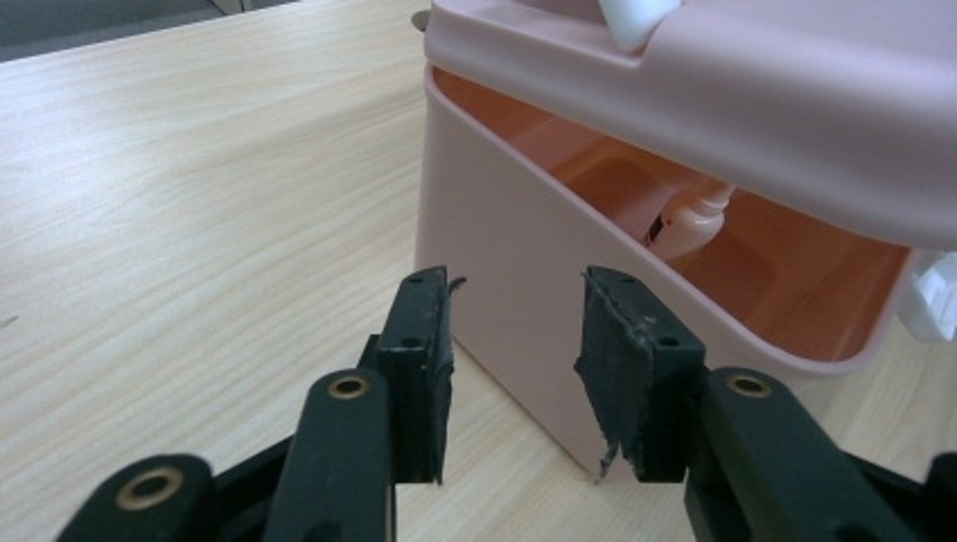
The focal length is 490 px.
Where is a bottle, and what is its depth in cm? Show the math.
Location: (687, 226)
Opposite edges: (671, 199), (712, 237)
Apparent size = sqrt((712 - 671)**2 + (237 - 199)**2) = 56 px
True size ~ 2.9 cm
Depth = focal length * true size / apparent size = 490 * 2.9 / 56 = 25.4 cm
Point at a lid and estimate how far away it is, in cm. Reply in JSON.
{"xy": [788, 95], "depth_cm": 10.8}
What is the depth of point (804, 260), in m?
0.298
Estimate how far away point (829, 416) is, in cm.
26.0
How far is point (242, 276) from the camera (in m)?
0.249
